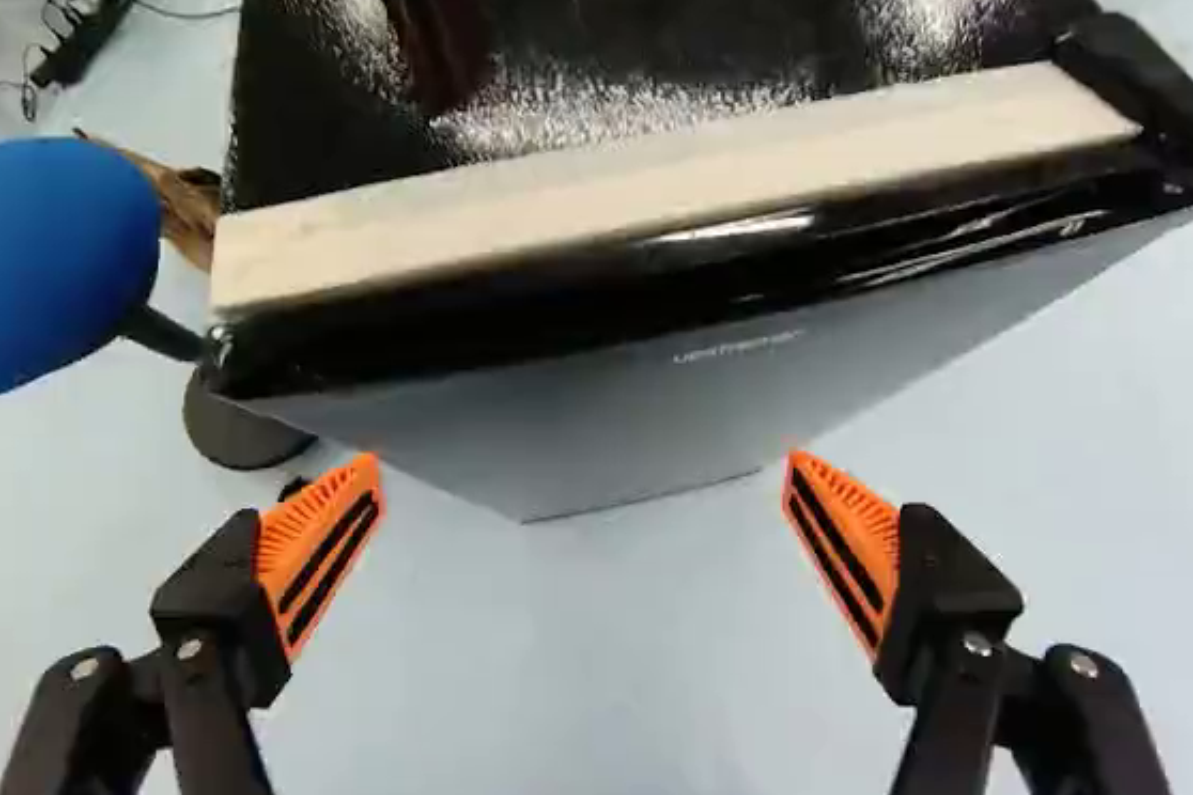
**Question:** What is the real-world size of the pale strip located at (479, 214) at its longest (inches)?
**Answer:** 16.7

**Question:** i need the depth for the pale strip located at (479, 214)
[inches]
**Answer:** 9.1

